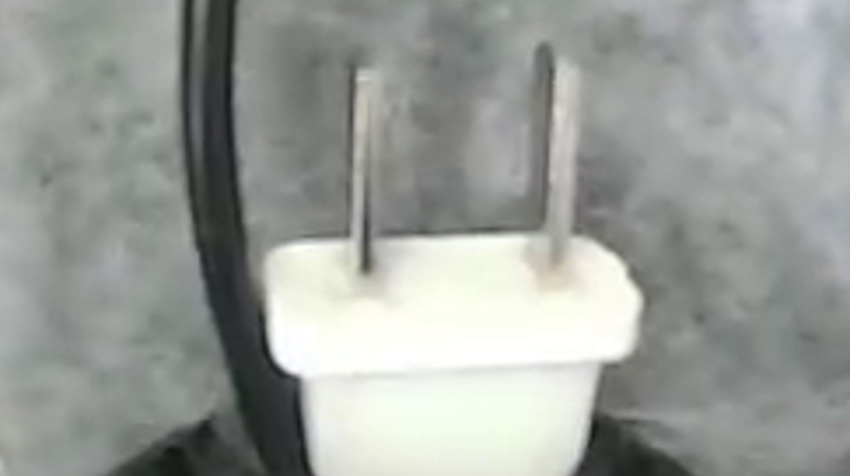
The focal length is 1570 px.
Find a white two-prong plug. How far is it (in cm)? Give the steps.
Pixel: (449, 355)
Opposite edges: (305, 436), (627, 353)
Size in pixels = sqrt((627 - 305)**2 + (436 - 353)**2) = 333 px
Actual size ~ 2.1 cm
Depth = focal length * actual size / size in pixels = 1570 * 2.1 / 333 = 9.9 cm
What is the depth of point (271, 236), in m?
0.112
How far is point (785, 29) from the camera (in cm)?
10.8
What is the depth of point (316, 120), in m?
0.109
